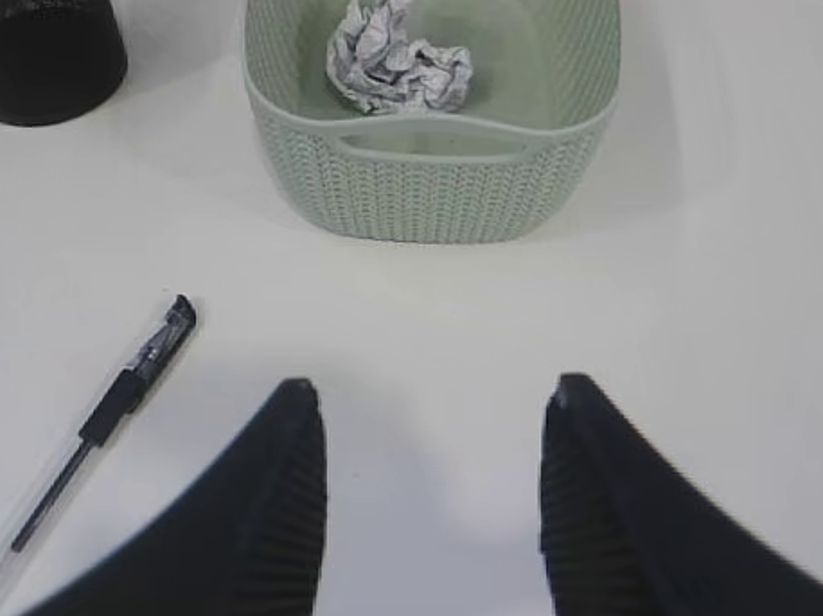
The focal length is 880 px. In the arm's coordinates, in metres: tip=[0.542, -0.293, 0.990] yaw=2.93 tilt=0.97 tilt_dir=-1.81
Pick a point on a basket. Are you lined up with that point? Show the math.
Basket: at (430, 191)
Where the gripper would land if lowered straight down: (394, 614)
Error right in the image ≈ 0.013 m
Error up in the image ≈ 0.149 m
Image right, in the arm's axes = (cos(yaw), sin(yaw)) = (cos(2.93), sin(2.93)) = (-0.978, 0.210)
Image up, in the arm's axes = (-sin(yaw), cos(yaw)) = (-0.210, -0.978)
Move = error right × image right + error up × image up = 0.013 × (-0.978, 0.210) + 0.149 × (-0.210, -0.978) = (-0.044, -0.143) m
New position = tip + move = (0.542, -0.293) + (-0.044, -0.143) = (0.498, -0.436) m
Length of the move = √((-0.044)² + (-0.143)²) = 0.150 m
Lined up (within 0.02 m)? 0.150 ≥ 0.02, so no
